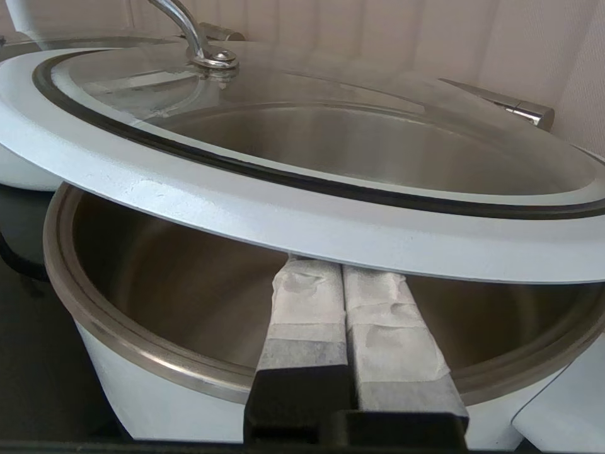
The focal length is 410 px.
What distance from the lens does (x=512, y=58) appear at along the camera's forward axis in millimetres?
358

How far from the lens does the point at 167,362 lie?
134 millimetres

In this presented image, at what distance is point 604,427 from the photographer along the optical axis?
0.156 metres

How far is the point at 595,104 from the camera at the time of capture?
320mm

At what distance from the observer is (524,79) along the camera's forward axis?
0.356 metres

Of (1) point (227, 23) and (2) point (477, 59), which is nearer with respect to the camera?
(2) point (477, 59)

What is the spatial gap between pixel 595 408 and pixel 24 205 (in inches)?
20.45

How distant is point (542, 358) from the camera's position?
0.152m

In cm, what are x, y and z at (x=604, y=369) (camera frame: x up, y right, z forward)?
(-6.2, 13.1, 17.4)

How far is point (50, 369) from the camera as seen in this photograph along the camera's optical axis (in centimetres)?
26.7

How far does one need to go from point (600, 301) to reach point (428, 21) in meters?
0.340

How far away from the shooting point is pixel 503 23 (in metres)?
0.356

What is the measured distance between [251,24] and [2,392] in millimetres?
571

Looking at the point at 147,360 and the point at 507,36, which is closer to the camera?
the point at 147,360

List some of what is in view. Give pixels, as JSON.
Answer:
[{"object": "pot", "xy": [150, 379]}, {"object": "lid", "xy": [340, 158]}]

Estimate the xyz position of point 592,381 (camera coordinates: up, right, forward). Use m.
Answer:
(-0.065, 0.123, 0.169)

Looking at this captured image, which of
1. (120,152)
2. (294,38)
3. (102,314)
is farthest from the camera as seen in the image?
(294,38)

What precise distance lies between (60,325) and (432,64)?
1.361 ft
